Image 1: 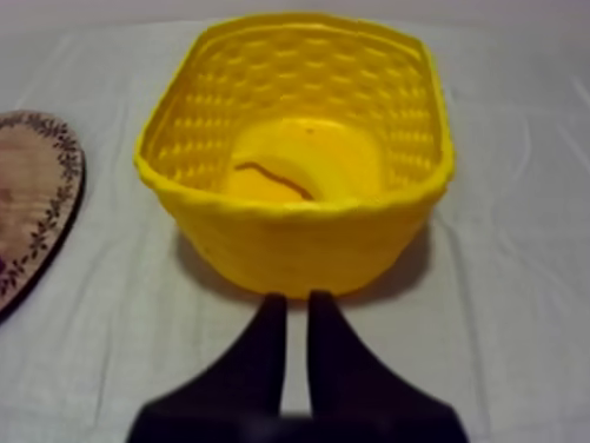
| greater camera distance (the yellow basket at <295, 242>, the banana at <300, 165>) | banana |
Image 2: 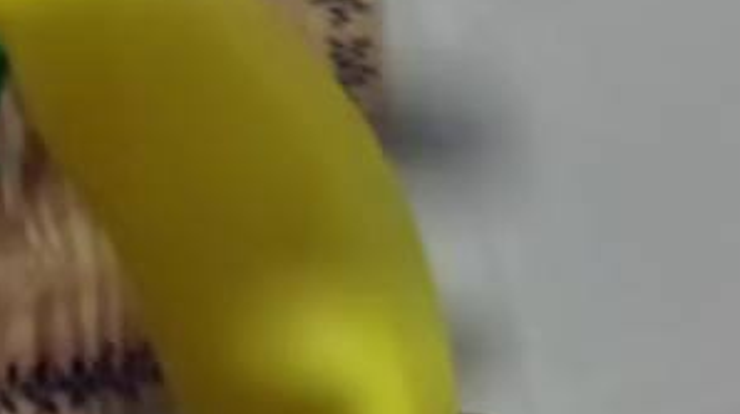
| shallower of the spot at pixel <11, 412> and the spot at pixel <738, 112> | spot at pixel <11, 412> |
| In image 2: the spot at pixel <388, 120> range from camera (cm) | 38.8 |
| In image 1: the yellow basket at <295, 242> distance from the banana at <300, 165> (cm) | 15.9 |
